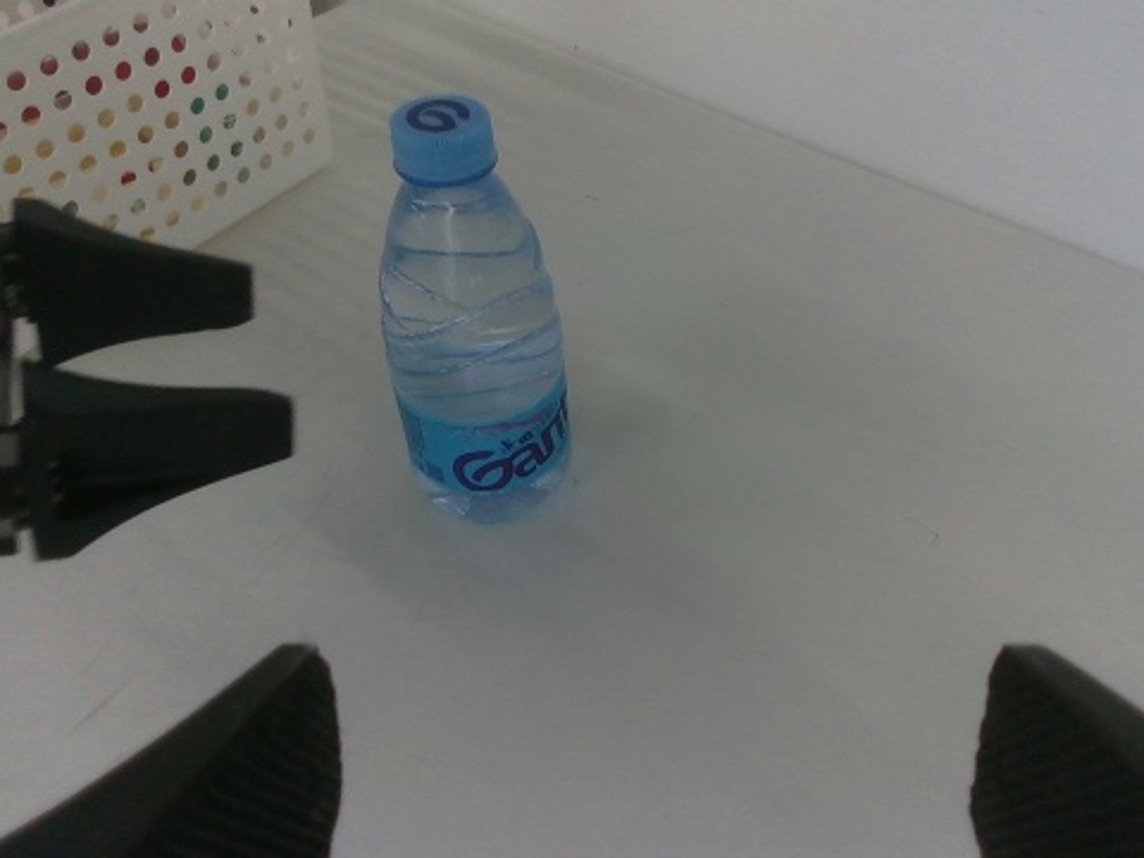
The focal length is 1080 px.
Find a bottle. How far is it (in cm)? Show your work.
Position in the image: (475, 337)
Edge pixels: (381, 321), (552, 287)
Apparent size = √((552 − 381)² + (321 − 287)²) = 174 px
Physical size ≈ 5.9 cm
Depth = focal length × physical size / apparent size = 1080 × 5.9 / 174 = 36.6 cm
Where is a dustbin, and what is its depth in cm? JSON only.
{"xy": [108, 108], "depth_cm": 47.6}
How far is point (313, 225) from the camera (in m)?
0.576
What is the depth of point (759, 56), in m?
0.618
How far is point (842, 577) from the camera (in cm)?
40.5
